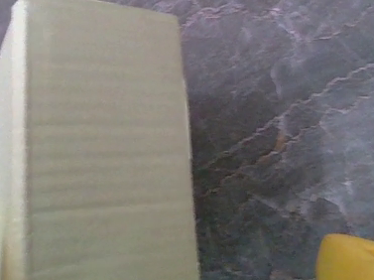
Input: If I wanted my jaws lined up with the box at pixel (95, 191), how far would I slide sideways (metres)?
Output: 0.012 left
